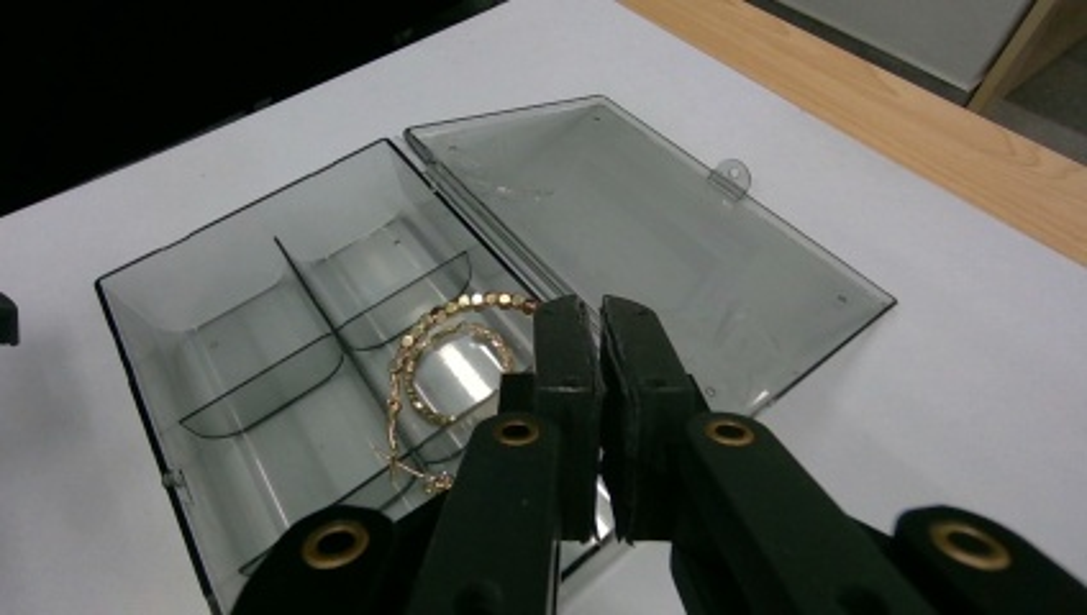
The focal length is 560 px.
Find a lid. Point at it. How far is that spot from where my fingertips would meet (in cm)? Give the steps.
Where the fingertips would meet: at (586, 339), depth: about 11.2 cm
Lid: at (608, 213), depth: about 25.2 cm
Ahead = object depth - fingertip depth = 25.2 - 11.2 = 14.0 cm
Right of the fingertips: about 2.1 cm
Down from the fingertips: about -4.9 cm
Total distance = sqrt(ahead^2 + right^2 + down^2) = sqrt(14.0^2 + 2.1^2 + (-4.9)^2) = 15.0 cm
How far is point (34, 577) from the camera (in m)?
0.187
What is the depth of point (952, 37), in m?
1.113
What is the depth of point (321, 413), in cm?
21.3
